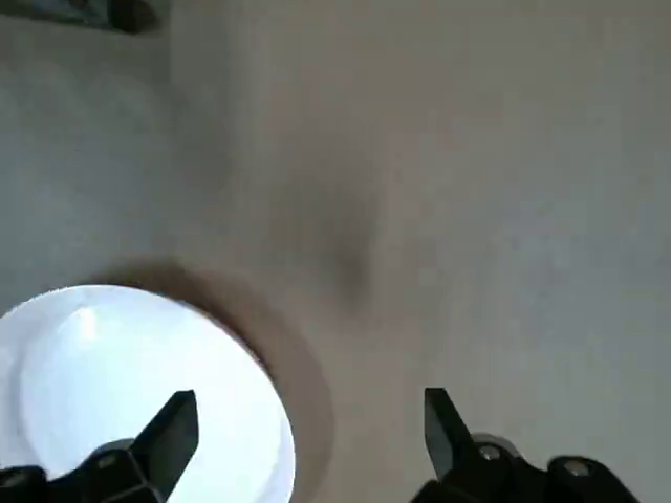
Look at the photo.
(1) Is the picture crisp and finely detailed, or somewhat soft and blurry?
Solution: It is somewhat soft and blurry, with little fine detail.
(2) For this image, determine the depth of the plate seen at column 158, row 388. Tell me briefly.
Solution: Depth: 231 mm.
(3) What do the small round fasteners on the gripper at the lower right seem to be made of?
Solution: They seem to be made of metal.
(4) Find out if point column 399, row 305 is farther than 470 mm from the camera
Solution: no
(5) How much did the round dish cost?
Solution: Can't tell from the photo.
